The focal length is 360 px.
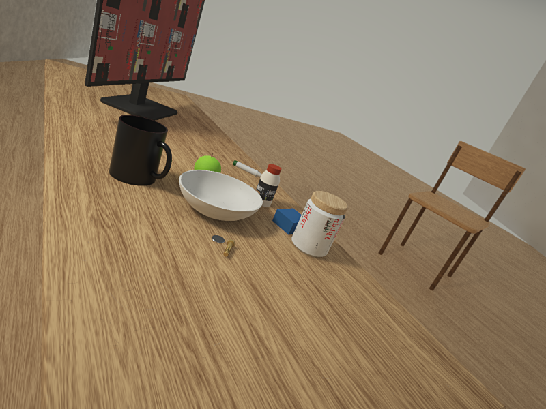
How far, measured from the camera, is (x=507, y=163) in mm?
2234

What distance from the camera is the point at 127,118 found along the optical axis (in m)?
0.679

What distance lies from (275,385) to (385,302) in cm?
30.1

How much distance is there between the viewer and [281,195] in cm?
89.2

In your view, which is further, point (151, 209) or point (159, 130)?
point (159, 130)

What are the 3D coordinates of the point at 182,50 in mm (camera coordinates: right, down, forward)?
(-321, -546, 1269)

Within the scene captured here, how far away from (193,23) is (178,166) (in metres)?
0.713

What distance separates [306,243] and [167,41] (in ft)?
2.810

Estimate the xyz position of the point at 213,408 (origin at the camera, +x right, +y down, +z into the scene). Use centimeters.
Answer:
(-5.6, 19.2, 33.5)

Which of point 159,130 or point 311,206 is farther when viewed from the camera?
point 159,130

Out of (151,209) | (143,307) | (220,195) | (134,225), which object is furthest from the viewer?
(220,195)

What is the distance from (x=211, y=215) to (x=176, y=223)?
0.203ft

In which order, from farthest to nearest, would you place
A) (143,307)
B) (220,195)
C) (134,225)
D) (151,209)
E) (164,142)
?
(220,195)
(164,142)
(151,209)
(134,225)
(143,307)

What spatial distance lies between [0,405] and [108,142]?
68.0 cm

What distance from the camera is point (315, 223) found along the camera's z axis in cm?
63.7

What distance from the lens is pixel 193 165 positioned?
86.2cm

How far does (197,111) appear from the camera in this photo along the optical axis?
1.382m

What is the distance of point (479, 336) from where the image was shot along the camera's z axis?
75.62 inches

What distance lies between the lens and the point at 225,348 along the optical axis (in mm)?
403

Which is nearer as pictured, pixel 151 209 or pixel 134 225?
pixel 134 225

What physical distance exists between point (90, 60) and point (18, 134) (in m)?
1.693

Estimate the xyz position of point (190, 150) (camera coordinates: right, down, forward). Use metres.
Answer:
(-0.220, -0.145, 0.955)

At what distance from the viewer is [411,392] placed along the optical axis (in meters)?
0.445
